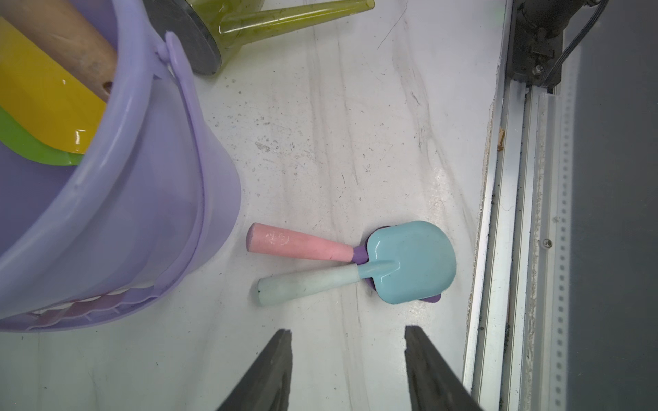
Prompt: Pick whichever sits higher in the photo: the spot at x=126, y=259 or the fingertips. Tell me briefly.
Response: In the photo, the spot at x=126, y=259 appears higher than the fingertips.

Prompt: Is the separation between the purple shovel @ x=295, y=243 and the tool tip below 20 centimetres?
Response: yes

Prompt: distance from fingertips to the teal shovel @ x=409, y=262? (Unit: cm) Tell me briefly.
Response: Around 15.2 centimetres to the teal shovel @ x=409, y=262.

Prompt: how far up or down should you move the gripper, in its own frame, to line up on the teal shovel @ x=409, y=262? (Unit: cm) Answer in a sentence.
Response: The up/down offset of the teal shovel @ x=409, y=262 from the tool axis, in the end effector's frame, is 6.2 centimetres down.

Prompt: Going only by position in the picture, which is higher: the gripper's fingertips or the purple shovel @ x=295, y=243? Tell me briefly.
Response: The purple shovel @ x=295, y=243 is higher in the picture.

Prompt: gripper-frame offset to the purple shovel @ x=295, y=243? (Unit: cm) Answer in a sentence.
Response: Go 4.0 centimetres to the left, 3.4 centimetres down and 10.9 centimetres forward.

